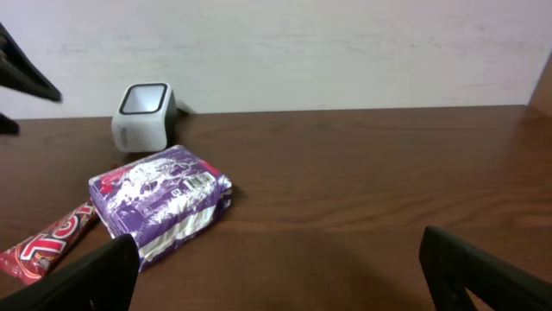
> What's the approach distance from the fingertips to the red-orange packet at (29, 259), in mm? Format: JSON
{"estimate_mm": 127}
> Could you tell me how far to the left or right the red-orange packet at (29, 259) is from the fingers, in mm? Format: JSON Positive means right.
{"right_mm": -236}
> What distance along the pointing axis separates the jaws from the purple-and-white packet at (159, 198), in mm? Format: JSON
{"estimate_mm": 164}
> How far does the hand need to go straight ahead to be even with the barcode at (198, 180), in mm? Format: JSON
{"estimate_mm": 194}
> Along the hand's up/down axis, how far is the red-orange packet at (29, 259) from the gripper's pointing line, in mm? Format: JSON Positive means up.
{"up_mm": -132}
> What lateral offset do the fingertips have to make up to be aligned with the purple-and-white packet at (159, 198), in mm? Format: JSON Positive means right.
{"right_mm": -115}
> Is the barcode at (198, 180) located at the right of the gripper, in this picture? Format: JSON
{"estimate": false}
